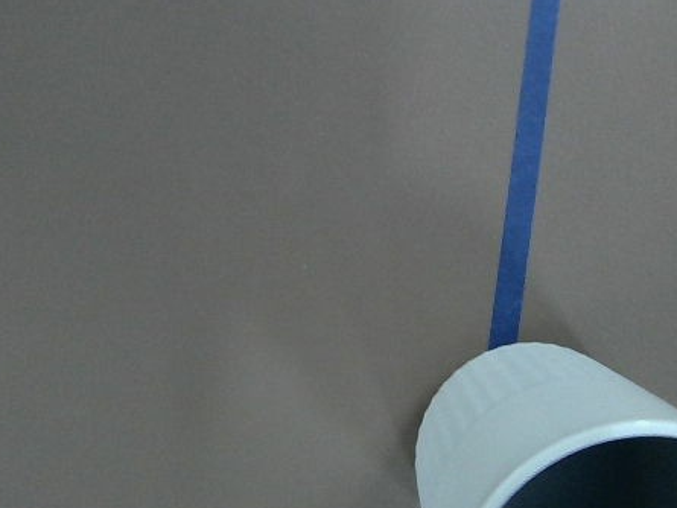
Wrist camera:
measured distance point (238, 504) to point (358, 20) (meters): 0.166
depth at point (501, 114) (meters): 0.232
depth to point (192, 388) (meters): 0.239
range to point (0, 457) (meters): 0.241
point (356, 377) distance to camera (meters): 0.238
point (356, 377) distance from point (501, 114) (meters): 0.101
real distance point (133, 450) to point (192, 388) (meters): 0.028
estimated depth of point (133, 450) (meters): 0.240
